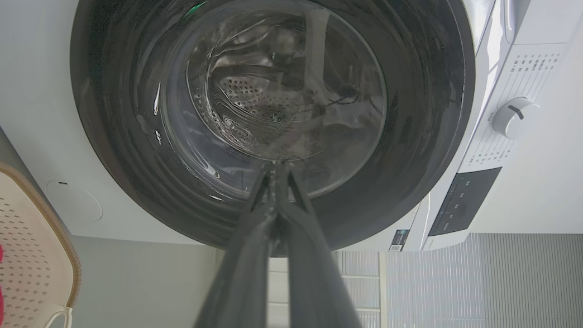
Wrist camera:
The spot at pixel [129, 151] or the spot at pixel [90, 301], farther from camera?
I'd go with the spot at pixel [90, 301].
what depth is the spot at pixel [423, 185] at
Approximately 39.1 centimeters.
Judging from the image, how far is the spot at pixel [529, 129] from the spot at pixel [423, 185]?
About 17.0 centimeters, straight-line.
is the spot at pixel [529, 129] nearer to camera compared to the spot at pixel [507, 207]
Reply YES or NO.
YES
